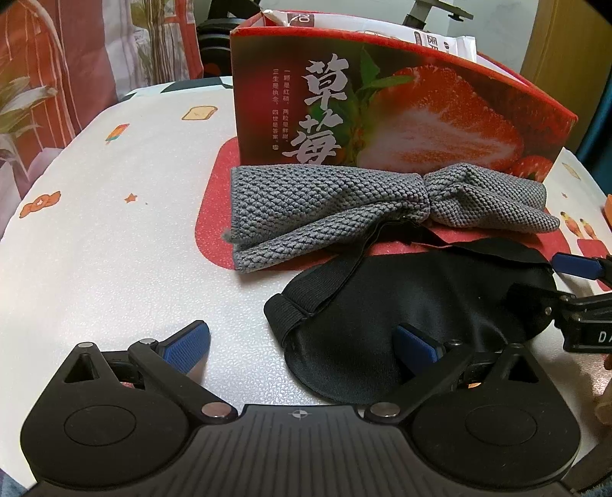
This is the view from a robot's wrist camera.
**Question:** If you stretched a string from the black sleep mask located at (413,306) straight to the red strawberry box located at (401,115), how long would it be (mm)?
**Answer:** 132 mm

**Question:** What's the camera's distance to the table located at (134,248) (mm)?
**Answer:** I'd say 188 mm.

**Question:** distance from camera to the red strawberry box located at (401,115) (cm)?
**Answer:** Close to 17.8 cm.

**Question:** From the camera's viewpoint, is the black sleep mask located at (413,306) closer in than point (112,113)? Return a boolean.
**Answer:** True

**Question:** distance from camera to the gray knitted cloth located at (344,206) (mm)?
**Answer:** It's about 174 mm away.

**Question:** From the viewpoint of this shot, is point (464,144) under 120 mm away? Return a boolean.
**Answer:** False

